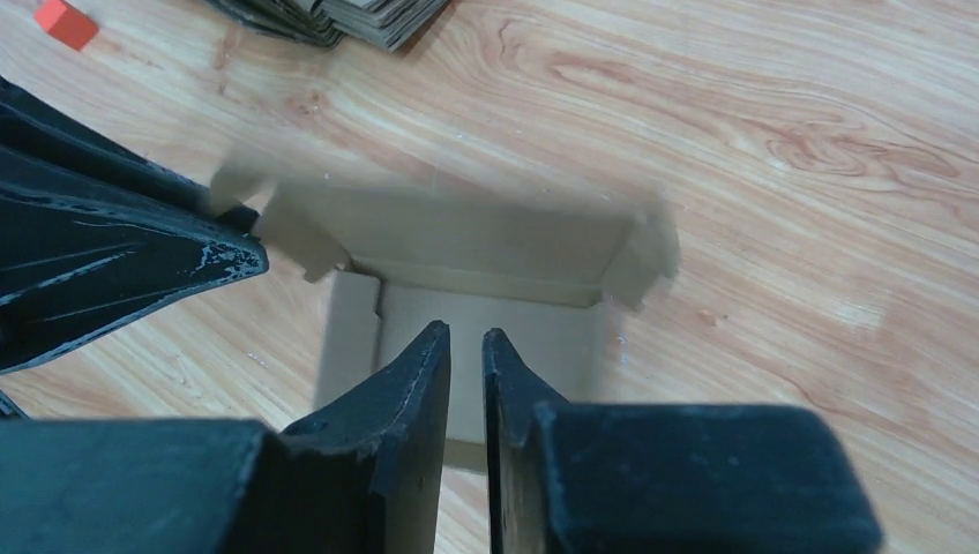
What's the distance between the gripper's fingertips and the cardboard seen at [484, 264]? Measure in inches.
The straight-line distance between the gripper tips and the cardboard seen at [484, 264] is 5.1 inches.
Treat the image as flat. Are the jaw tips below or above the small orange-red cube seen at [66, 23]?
The jaw tips appear below the small orange-red cube seen at [66, 23] in the image.
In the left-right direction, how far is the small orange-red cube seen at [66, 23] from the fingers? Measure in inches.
For the fingers to line up with the small orange-red cube seen at [66, 23], the hand should shift 12.5 inches left.
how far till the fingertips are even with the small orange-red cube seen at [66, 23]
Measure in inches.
The forward distance from the fingertips along the tool axis to the small orange-red cube seen at [66, 23] is 12.0 inches.
